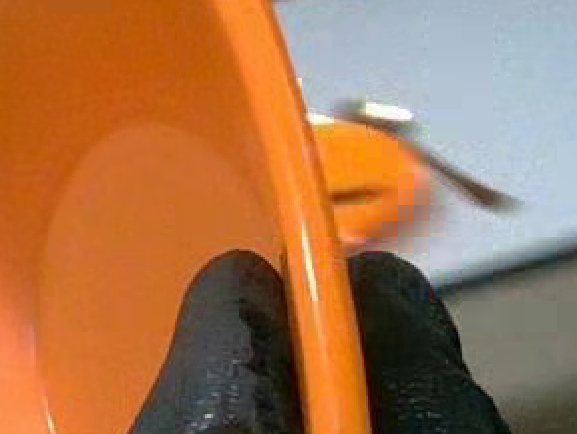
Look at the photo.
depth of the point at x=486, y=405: 2.8 inches
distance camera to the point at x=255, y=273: 3.1 inches
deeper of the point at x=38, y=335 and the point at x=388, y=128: the point at x=388, y=128
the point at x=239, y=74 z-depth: 2.7 inches
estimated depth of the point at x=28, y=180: 6.3 inches
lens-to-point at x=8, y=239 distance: 6.8 inches
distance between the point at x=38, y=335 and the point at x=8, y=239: 0.9 inches
